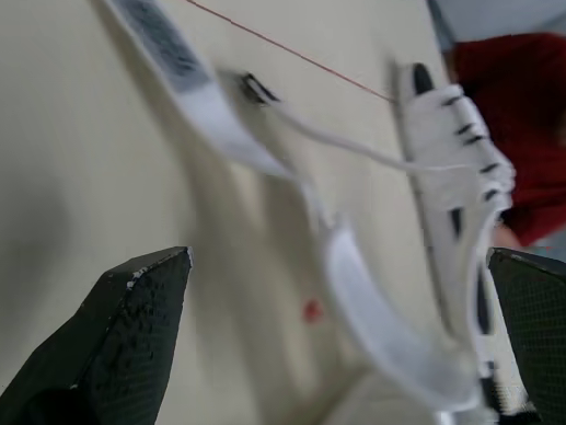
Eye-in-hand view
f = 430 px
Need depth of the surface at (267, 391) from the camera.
0.141 m
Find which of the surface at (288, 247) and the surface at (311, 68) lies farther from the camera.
the surface at (311, 68)
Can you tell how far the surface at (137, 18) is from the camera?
0.133 m
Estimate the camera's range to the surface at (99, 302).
0.070 m
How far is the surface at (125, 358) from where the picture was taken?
0.068 m
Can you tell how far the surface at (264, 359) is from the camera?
0.143 m
